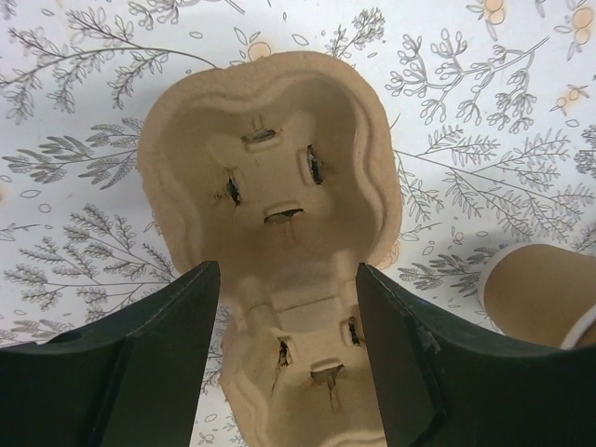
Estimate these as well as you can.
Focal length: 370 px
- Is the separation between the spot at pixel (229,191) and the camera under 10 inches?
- Yes.
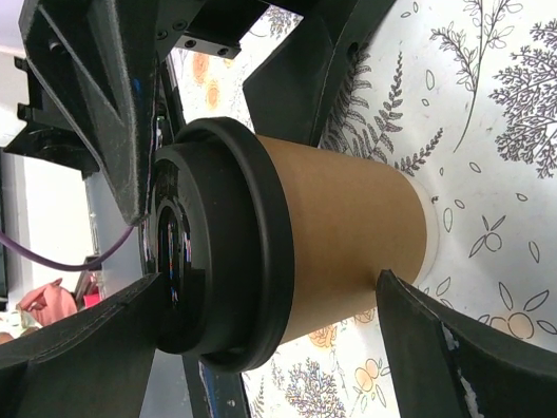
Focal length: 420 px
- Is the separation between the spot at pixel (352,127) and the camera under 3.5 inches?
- No.
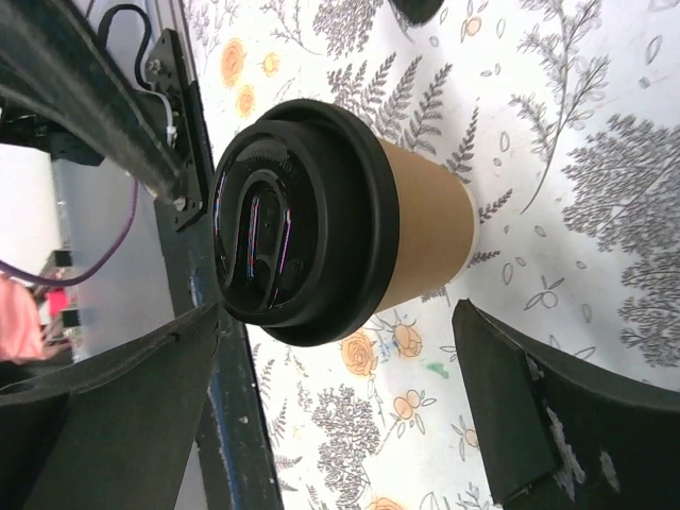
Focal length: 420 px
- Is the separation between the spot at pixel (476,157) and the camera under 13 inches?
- Yes.
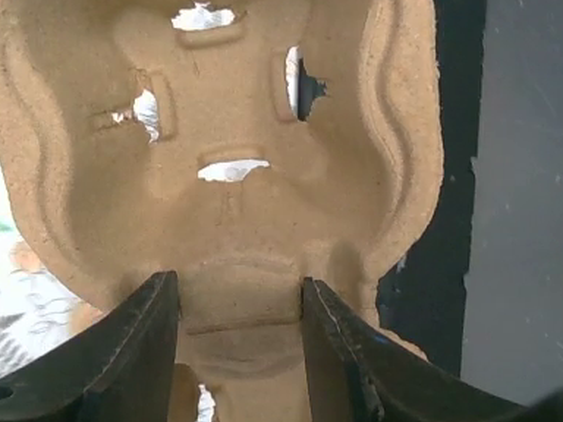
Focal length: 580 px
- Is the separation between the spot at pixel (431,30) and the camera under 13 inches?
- Yes.
